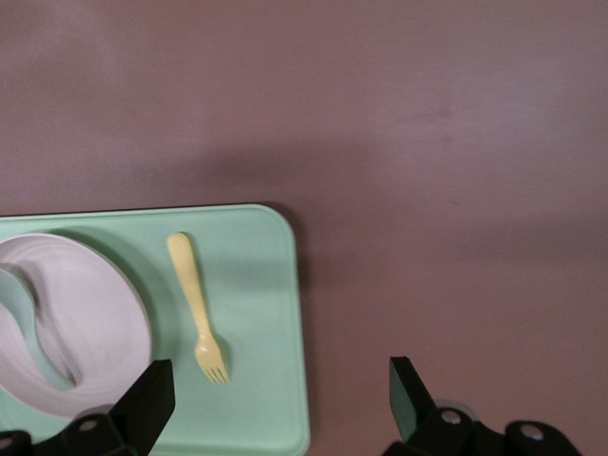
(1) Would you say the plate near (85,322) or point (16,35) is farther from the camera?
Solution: The plate near (85,322).
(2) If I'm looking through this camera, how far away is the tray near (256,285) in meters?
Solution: 0.341m.
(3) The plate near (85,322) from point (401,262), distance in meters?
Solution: 0.321m.
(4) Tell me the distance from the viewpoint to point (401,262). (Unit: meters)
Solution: 0.319m.
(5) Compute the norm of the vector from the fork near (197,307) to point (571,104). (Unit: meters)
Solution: 0.356m.
